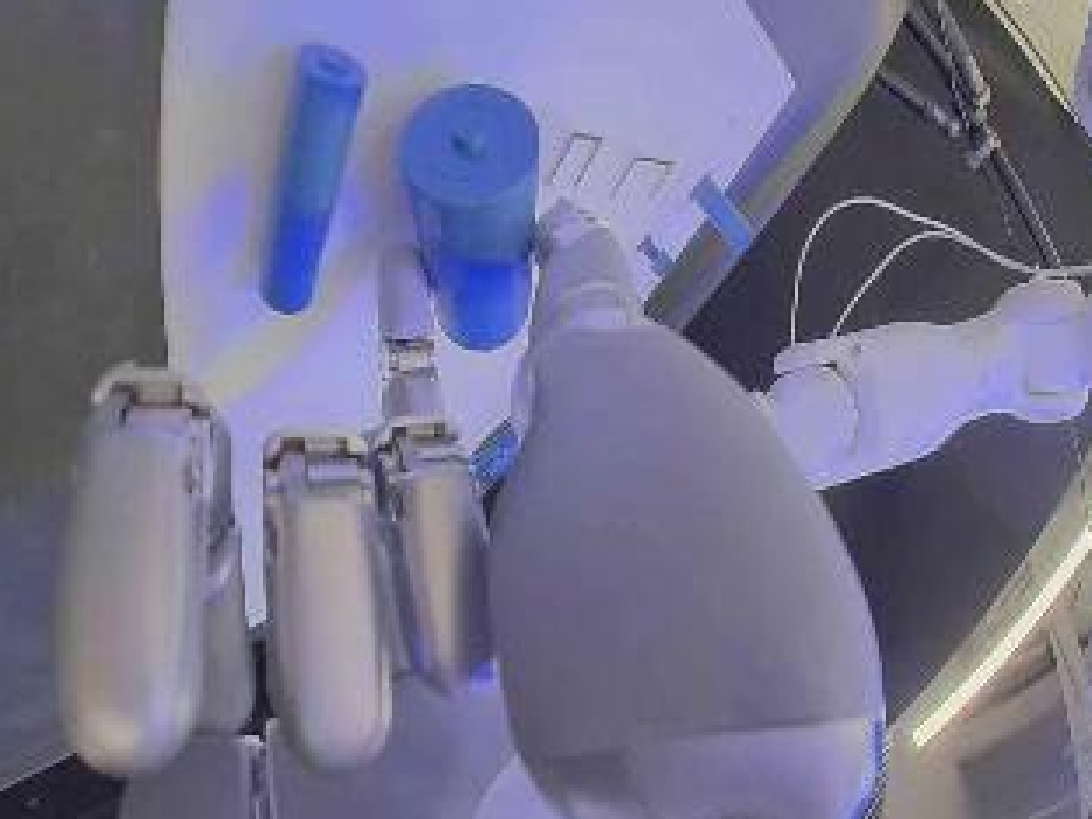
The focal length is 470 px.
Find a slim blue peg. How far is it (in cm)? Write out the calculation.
Location: (309, 173)
Endpoints: (288, 314), (334, 52)
Size in pixels = √((334 - 288)² + (314 - 52)²) = 266 px
Real size ≈ 5.0 cm
Distance = focal length · real size / size in pixels = 470 · 5.0 / 266 = 8.8 cm
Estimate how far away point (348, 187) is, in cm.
11.3
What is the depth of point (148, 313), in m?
0.096
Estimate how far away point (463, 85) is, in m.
0.107
